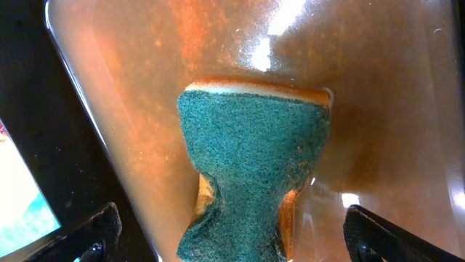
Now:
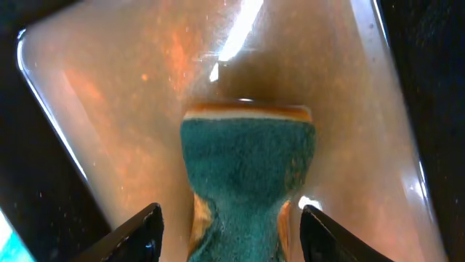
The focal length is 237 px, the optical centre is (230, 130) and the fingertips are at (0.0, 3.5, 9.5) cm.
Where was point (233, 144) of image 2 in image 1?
[232, 121]
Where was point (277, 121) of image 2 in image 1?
[284, 101]
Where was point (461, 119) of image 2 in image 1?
out of view
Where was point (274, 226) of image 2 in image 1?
[274, 214]
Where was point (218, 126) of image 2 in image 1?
[217, 101]
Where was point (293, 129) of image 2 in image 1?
[302, 112]
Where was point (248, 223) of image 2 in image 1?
[244, 208]
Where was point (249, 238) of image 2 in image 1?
[244, 223]
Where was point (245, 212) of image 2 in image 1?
[242, 196]
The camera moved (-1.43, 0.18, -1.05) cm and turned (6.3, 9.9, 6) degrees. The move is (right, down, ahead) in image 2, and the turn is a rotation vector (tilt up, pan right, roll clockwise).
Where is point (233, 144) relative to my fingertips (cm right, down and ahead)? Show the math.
In image 1: (232, 121)
Lens distortion: small
Corrected for the turn = (232, 121) rotated by (-6.3, -9.9, -6) degrees = (191, 149)
Shift in x = 191 - 233 = -42 px
Pixels from centre = 191 - 230 = -39 px
Depth = (focal length × move right - pixels from centre × move ahead) / shift = (237 × (-1.43) - (-39) × (-1.05)) / (-42) = (-338.91 - 40.95) / (-42) = -379.86 / (-42) = 9.0 cm
Right of the camera = (x - centre x) × depth / focal length = (233 - 230) × 9.0 / 237 = 0.1 cm
Down from the camera = (y - centre y) × depth / focal length = (144 - 130) × 9.0 / 237 = 0.5 cm
From the fingertips = (right, down, depth) - fingertips = (0.1, 0.5, 9.0) - (0.0, 3.5, 9.5) = (0.1, -3.0, -0.5) cm
Between the fingers? no
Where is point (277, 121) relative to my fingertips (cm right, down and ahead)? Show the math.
In image 1: (284, 101)
Lens distortion: small
Corrected for the turn = (284, 101) rotated by (-6.3, -9.9, -6) degrees = (240, 124)
Shift in x = 240 - 277 = -37 px
Pixels from centre = 240 - 230 = 10 px
Depth = (focal length × move right - pixels from centre × move ahead) / shift = (237 × (-1.43) - 10 × (-1.05)) / (-37) = (-338.91 - (-10.5)) / (-37) = -328.41 / (-37) = 8.9 cm
Right of the camera = (x - centre x) × depth / focal length = (277 - 230) × 8.9 / 237 = 1.8 cm
Down from the camera = (y - centre y) × depth / focal length = (121 - 130) × 8.9 / 237 = -0.3 cm
From the fingertips = (right, down, depth) - fingertips = (1.8, -0.3, 8.9) - (0.0, 3.5, 9.5) = (1.8, -3.8, -0.6) cm
Between the fingers? no
